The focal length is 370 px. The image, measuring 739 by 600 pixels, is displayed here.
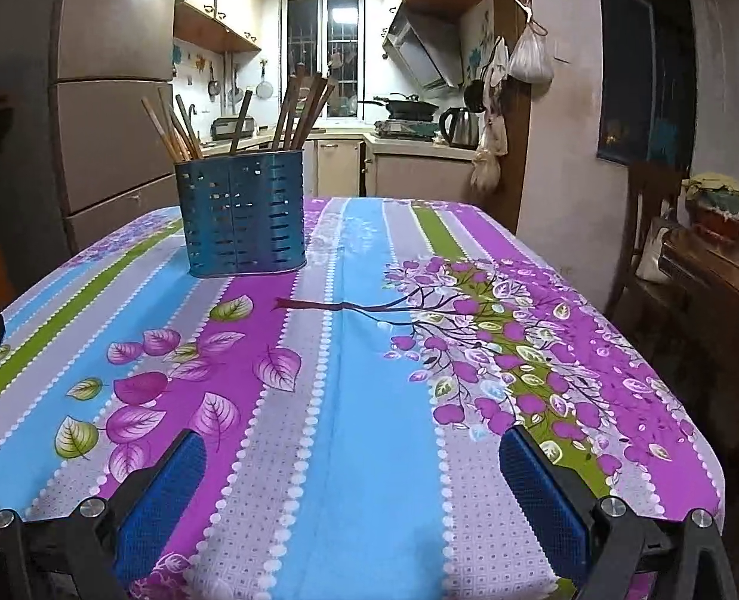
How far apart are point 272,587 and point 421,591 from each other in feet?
0.22

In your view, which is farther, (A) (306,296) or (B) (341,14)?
(B) (341,14)

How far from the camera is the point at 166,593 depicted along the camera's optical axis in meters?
0.11

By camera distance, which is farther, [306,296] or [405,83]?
[405,83]

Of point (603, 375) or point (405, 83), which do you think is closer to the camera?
point (603, 375)

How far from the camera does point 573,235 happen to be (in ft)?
4.79

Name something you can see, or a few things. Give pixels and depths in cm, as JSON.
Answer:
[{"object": "kettle", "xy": [460, 128], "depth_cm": 163.6}]

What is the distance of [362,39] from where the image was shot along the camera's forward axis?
9.481 ft

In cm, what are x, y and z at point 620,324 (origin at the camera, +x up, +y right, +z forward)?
(-10.5, 129.8, 157.2)

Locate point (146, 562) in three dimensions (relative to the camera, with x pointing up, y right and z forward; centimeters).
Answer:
(-6.1, -5.2, 5.8)

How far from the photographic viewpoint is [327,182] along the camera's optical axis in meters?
2.99

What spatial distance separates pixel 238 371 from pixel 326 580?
0.17 metres

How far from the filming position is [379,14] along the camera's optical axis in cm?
272.4

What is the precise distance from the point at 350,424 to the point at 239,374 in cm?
9.7

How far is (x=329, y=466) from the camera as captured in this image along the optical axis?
18.8cm

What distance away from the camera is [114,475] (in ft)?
0.53

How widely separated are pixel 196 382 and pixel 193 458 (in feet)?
0.53

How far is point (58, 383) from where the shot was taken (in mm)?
224
